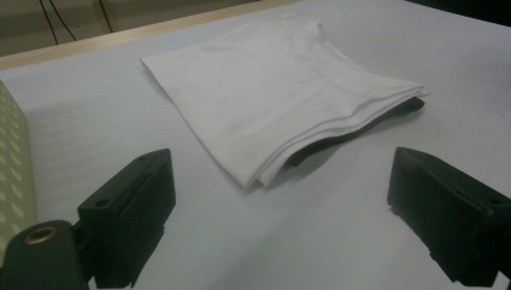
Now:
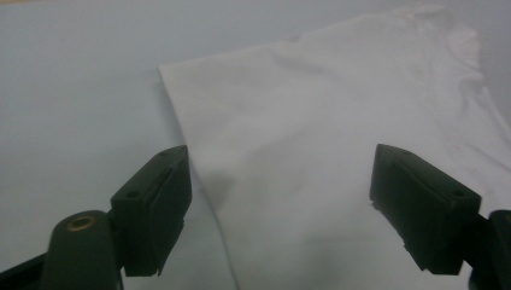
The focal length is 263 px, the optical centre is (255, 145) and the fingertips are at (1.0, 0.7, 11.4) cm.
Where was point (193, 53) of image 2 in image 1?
[160, 53]
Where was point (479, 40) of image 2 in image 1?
[319, 22]
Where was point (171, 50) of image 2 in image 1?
[148, 54]
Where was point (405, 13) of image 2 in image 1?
[274, 19]
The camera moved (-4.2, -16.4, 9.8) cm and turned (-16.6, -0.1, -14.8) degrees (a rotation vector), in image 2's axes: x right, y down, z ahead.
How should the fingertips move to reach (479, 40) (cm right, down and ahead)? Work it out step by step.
Same point in image 1: (319, 22)
Lens distortion: small
Without the rotation = (319, 22) rotated by (16.6, 0.1, 14.8) degrees = (378, -61)
Disparity in x = 378 - 479 = -101 px
Pixels from centre = 378 - 255 = 123 px
Depth = (focal length * move right - pixels from centre * move ahead) / disparity = (263 * (-4.2) - 123 * 9.8) / (-101) = (-1104.6 - 1205.4) / (-101) = -2310 / (-101) = 22.9 cm
Right of the camera ≈ 19.7 cm
Down from the camera ≈ -9.2 cm
Offset = (right, down, depth) - fingertips = (19.7, -9.2, 22.9) - (1.0, 0.7, 11.4) = (18.7, -9.9, 11.5) cm
Is that point where the fingertips would close? no
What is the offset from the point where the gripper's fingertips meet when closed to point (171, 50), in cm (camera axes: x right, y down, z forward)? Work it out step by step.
Same point in image 1: (148, 54)
Lens distortion: small
Without the rotation = (148, 54) rotated by (16.6, 0.1, 14.8) degrees = (172, -74)
Disparity in y = -74 - 50 = -124 px
Pixels from centre = -74 - 145 = -219 px
Depth = (focal length * move down - pixels from centre * move ahead) / disparity = (263 * (-16.4) - (-219) * 9.8) / (-124) = (-4313.2 - (-2146.2)) / (-124) = -2167 / (-124) = 17.5 cm
Right of the camera = (x - centre x) * depth / focal length = (171 - 255) * 17.5 / 263 = -5.6 cm
Down from the camera = (y - centre y) * depth / focal length = (50 - 145) * 17.5 / 263 = -6.3 cm
Offset = (right, down, depth) - fingertips = (-5.6, -6.3, 17.5) - (1.0, 0.7, 11.4) = (-6.6, -7.0, 6.1) cm
Is that point where the fingertips would close? no
